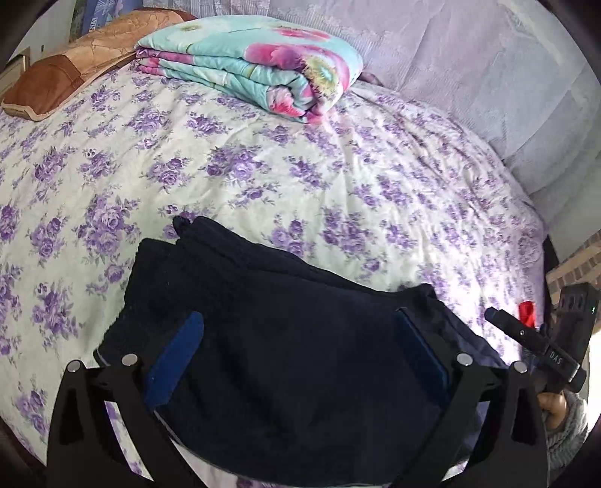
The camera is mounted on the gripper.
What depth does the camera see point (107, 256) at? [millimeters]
About 149 millimeters.

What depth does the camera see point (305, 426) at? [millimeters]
About 127 millimeters.

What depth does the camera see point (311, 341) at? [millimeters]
About 147 millimeters.

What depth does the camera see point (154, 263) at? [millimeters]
About 125 millimeters.

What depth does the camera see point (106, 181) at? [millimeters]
About 173 millimeters.

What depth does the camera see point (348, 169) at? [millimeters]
About 337 millimeters.

